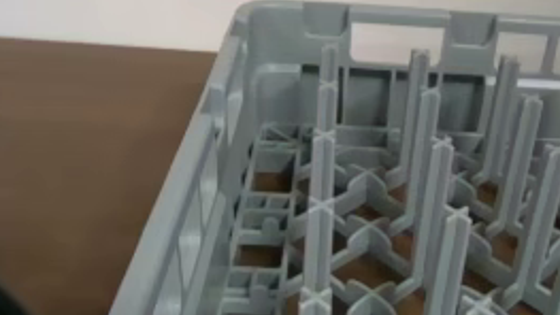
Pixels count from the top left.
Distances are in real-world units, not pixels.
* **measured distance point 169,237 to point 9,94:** 36.7 cm
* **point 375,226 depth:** 38.1 cm
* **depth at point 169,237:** 24.0 cm
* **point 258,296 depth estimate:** 34.3 cm
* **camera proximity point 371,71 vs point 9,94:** point 371,71
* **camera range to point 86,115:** 52.7 cm
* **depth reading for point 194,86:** 57.5 cm
